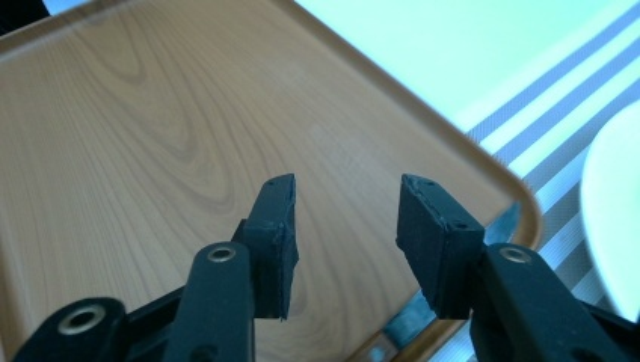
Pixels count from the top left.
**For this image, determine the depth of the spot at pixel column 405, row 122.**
22.3 cm

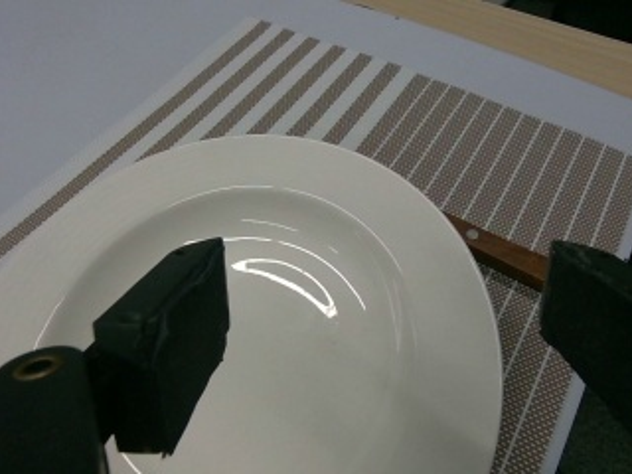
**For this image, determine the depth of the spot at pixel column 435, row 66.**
29.1 cm

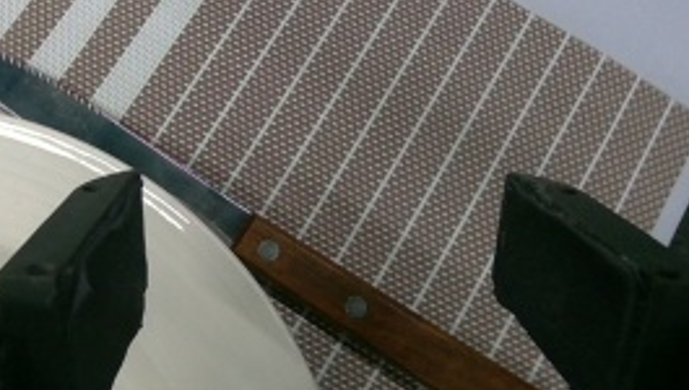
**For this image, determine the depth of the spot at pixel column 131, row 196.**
8.7 cm

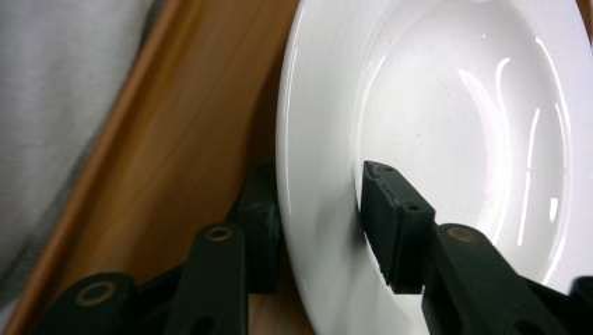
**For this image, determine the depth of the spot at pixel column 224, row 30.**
10.4 cm

